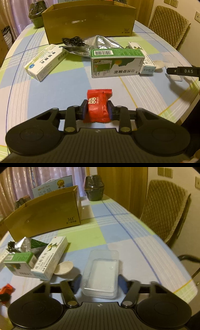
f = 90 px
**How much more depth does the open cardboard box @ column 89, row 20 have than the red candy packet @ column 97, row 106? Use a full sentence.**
Depth-wise, the open cardboard box @ column 89, row 20 exceeds the red candy packet @ column 97, row 106 by 12.5 cm.

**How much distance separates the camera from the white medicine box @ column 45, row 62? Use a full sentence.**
The camera's distance to the white medicine box @ column 45, row 62 comes out to 20.6 cm.

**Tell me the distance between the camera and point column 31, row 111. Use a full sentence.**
Point column 31, row 111 sits 15.1 cm from the camera.

